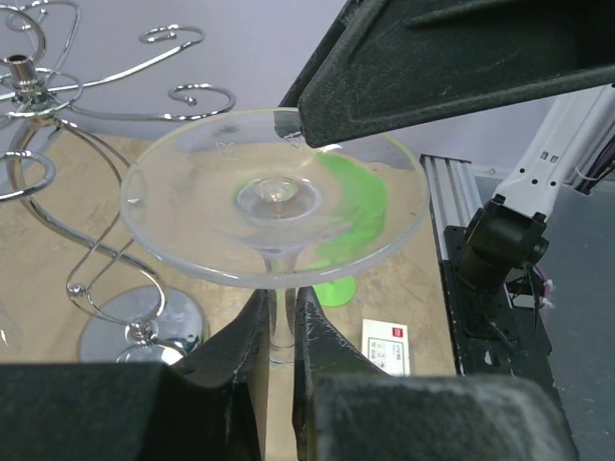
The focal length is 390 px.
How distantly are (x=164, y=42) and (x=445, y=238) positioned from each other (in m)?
0.576

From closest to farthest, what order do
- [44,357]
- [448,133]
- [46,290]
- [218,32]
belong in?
[44,357]
[46,290]
[218,32]
[448,133]

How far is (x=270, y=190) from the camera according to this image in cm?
9.4

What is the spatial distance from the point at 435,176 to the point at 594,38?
2.217 feet

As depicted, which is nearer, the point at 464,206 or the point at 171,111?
the point at 464,206

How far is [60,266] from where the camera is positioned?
1.749ft

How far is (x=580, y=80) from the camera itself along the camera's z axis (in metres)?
0.088

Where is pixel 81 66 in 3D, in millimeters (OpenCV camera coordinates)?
(-421, -306, 719)

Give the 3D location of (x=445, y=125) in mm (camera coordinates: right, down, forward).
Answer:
(259, -198, 730)

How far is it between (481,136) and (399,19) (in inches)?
28.52

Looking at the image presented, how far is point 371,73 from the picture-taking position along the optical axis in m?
0.092

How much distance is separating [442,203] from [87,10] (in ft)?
2.253

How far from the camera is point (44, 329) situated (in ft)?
1.534

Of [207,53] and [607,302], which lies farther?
[207,53]

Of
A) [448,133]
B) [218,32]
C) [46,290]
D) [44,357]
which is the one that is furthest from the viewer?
[448,133]

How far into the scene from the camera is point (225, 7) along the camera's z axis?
2.013 ft

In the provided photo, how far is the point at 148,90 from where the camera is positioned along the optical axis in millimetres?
732

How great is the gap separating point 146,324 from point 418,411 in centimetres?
47.3

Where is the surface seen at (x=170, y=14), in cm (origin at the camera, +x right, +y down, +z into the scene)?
(-22.4, -35.4, 63.2)

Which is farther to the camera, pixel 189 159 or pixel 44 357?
pixel 44 357

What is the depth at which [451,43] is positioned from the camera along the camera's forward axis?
3.60 inches

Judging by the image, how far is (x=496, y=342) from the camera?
495mm

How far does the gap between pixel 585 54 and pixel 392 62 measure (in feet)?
0.150
